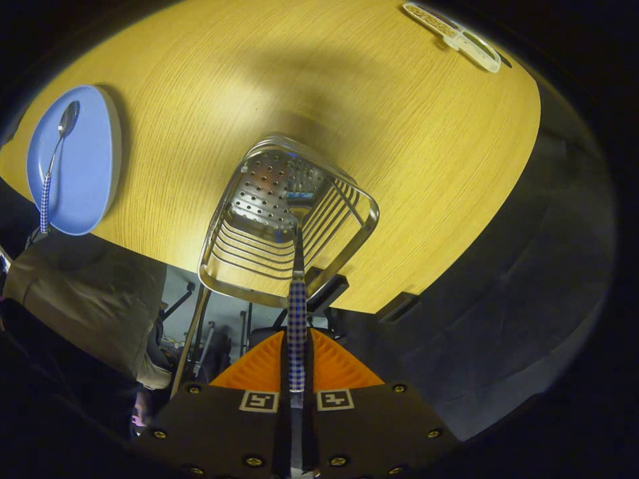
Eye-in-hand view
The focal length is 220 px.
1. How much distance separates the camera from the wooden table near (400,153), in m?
0.186 meters
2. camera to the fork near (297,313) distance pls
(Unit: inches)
5.0 inches
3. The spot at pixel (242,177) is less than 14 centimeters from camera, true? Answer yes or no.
no
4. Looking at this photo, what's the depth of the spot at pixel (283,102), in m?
0.145 meters
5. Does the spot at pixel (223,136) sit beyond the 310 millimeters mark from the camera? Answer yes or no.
no
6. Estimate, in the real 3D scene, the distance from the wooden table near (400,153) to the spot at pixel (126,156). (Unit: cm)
27.4 centimeters
